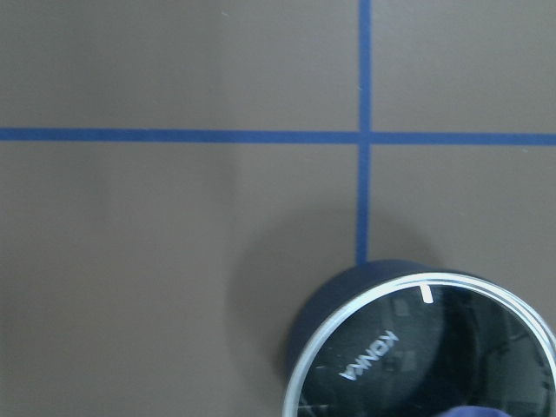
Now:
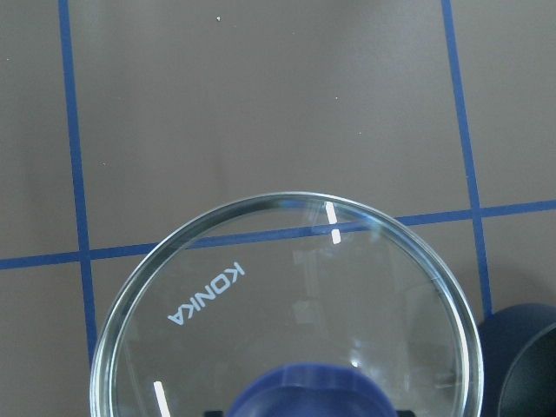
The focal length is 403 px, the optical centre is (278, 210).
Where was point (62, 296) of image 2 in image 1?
out of view
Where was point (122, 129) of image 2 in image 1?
out of view
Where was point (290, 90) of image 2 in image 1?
out of view
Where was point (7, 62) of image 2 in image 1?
out of view
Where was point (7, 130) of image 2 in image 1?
out of view
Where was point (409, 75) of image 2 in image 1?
out of view
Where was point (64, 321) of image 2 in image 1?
out of view
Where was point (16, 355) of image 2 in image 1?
out of view
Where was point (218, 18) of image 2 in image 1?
out of view
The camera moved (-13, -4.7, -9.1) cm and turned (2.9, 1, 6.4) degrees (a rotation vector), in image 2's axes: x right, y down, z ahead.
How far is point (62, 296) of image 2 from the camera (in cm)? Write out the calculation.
Same point in image 1: out of view, so can't triangulate
Estimated depth ≈ 40.1 cm
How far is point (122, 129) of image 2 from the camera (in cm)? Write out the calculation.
Same point in image 1: out of view, so can't triangulate
Estimated depth ≈ 40.9 cm
